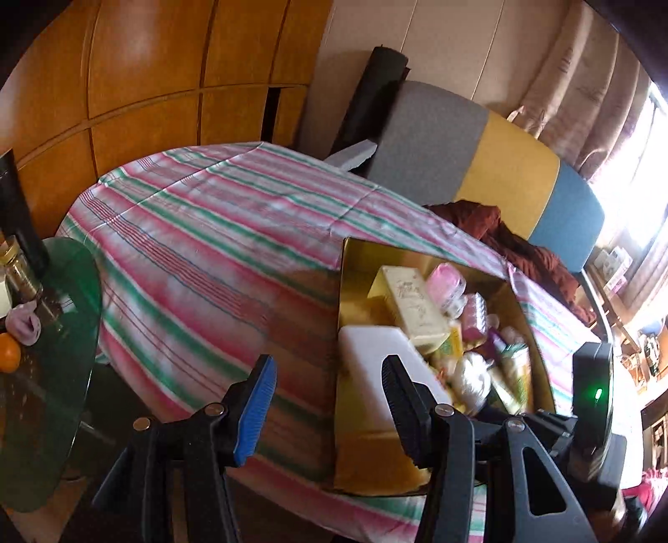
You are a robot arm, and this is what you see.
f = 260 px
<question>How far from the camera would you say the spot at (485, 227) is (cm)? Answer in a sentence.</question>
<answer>Seen from the camera, the spot at (485, 227) lies at a depth of 57.9 cm.</answer>
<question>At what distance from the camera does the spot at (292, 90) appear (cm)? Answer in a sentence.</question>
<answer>The range from the camera to the spot at (292, 90) is 92.1 cm.</answer>
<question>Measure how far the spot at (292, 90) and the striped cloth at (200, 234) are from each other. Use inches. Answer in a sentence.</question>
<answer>The direct distance between the spot at (292, 90) and the striped cloth at (200, 234) works out to 41.1 in.</answer>
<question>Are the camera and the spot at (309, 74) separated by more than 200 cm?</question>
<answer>No.</answer>
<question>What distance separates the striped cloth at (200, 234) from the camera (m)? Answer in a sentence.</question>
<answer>The striped cloth at (200, 234) lies at roughly 0.333 m from the camera.</answer>
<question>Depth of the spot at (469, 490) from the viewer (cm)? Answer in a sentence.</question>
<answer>The camera sees the spot at (469, 490) at a depth of 4.1 cm.</answer>
